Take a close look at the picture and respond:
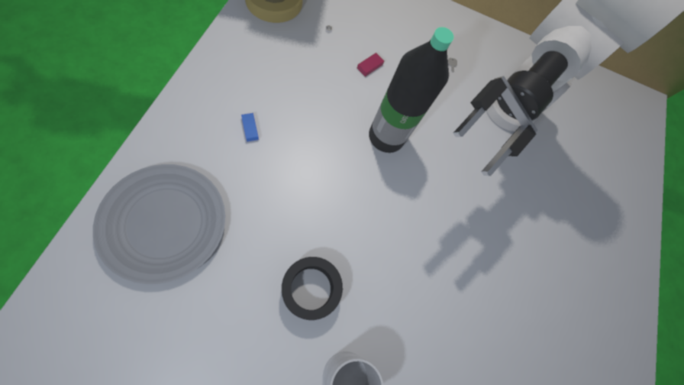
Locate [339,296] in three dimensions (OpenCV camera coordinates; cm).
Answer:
(-0.5, 18.7, 61.9)

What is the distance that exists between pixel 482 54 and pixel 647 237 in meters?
0.600

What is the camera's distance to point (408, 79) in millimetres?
564

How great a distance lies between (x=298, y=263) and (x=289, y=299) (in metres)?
0.065

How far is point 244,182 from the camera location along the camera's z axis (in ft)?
2.332

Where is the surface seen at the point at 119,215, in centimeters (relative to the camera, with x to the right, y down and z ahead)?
(-41.7, 4.2, 64.5)

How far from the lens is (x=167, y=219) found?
66.0 cm

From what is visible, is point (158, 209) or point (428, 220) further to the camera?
point (428, 220)

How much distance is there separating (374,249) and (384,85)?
40.4 cm

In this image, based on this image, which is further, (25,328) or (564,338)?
(564,338)

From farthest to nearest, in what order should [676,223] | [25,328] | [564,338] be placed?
1. [676,223]
2. [564,338]
3. [25,328]

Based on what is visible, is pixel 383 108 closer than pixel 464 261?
Yes

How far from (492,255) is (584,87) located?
57.9 cm

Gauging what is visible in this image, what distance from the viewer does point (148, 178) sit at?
67.0 centimetres

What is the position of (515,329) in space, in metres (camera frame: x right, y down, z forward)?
(0.351, 0.277, 0.696)

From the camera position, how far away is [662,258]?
1556 millimetres

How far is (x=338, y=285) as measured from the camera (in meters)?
0.625

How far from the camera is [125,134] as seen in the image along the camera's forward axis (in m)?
1.371

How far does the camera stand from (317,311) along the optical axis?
60.5 centimetres

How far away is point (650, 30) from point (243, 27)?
30.62 inches

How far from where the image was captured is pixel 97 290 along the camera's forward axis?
0.607m

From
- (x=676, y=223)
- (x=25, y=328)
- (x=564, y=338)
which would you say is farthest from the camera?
(x=676, y=223)

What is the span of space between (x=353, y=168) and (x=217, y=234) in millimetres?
311
